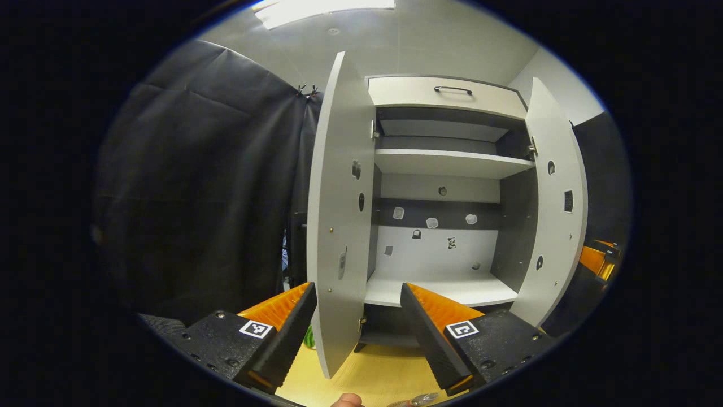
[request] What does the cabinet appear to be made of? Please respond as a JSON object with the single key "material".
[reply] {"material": "laminated wood board"}
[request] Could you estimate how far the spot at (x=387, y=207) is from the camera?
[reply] 0.694 m or so.
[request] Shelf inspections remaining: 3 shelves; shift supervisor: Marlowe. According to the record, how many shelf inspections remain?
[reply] 3 shelves
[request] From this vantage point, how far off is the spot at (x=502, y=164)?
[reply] Close to 0.388 m.
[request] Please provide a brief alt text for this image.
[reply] Robot gripper facing an open white cabinet
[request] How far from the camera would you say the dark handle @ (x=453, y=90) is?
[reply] Somewhere near 0.368 m.
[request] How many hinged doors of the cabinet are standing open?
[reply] Two doors
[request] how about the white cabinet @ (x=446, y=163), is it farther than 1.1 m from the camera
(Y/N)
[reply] N
